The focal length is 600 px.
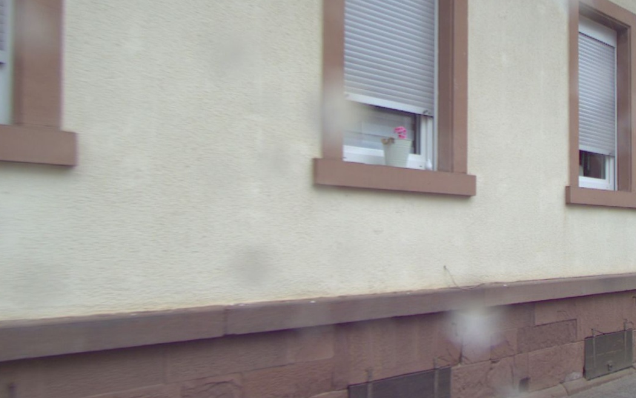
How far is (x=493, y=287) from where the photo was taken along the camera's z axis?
4.53m

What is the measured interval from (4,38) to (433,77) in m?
2.83

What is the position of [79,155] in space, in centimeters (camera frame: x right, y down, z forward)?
(-111, -20, 305)

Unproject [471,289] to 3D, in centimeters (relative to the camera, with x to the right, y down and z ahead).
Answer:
(116, 66, 440)

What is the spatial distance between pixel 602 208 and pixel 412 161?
2443 millimetres

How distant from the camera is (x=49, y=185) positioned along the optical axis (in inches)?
118

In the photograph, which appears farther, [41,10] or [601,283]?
[601,283]

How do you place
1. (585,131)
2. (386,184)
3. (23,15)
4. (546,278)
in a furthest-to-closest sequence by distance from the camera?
(585,131) → (546,278) → (386,184) → (23,15)

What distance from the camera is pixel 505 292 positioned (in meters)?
4.60

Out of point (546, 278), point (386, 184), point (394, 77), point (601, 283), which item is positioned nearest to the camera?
point (386, 184)

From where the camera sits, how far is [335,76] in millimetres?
3879

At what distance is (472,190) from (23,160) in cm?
298

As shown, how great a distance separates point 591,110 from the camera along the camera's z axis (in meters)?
5.91

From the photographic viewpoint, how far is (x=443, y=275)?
4395 mm

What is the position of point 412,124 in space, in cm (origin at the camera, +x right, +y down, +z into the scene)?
(75, -56, 468)

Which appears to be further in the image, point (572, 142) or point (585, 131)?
point (585, 131)

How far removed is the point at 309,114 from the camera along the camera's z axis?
3801 mm

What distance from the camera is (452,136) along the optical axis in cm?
450

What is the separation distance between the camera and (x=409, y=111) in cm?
466

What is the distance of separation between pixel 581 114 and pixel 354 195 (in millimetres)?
3142

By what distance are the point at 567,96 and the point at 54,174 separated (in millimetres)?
4348

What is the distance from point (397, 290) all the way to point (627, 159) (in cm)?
363

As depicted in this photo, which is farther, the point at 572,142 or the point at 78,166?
the point at 572,142
